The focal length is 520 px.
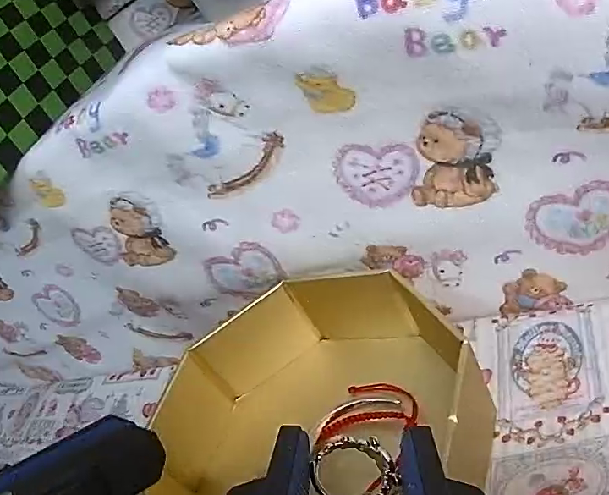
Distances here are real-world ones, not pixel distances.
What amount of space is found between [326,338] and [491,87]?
13.5 centimetres

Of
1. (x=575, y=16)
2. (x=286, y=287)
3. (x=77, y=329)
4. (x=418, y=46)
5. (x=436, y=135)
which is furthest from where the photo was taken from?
(x=77, y=329)

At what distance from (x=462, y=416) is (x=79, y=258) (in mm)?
191

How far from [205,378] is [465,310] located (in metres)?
0.112

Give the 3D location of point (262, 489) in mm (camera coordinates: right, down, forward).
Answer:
(-9, 45, 90)

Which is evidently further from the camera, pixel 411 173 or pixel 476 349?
pixel 476 349

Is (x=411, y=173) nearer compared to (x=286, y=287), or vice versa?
(x=411, y=173)

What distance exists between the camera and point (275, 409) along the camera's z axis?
0.698 ft

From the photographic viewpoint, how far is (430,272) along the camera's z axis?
19.2 centimetres

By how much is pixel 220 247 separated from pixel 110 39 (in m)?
0.157

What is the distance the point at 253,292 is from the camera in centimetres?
22.2

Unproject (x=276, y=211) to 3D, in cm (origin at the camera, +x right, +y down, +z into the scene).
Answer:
(-1.1, -1.3, 19.2)

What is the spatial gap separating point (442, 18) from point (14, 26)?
0.202 m

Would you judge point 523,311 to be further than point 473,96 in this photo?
Yes

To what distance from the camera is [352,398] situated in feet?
0.648

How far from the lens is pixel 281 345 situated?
0.224 metres

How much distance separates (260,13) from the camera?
0.142 meters

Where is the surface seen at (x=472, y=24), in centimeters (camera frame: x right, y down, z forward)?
(4.2, -5.9, 12.2)

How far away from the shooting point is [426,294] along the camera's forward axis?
20.0 cm

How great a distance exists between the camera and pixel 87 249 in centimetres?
22.9

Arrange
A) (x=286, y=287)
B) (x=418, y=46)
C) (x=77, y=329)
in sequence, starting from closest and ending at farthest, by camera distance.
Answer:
(x=418, y=46) < (x=286, y=287) < (x=77, y=329)

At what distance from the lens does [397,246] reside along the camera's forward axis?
188mm

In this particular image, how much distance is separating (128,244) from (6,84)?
0.098 metres
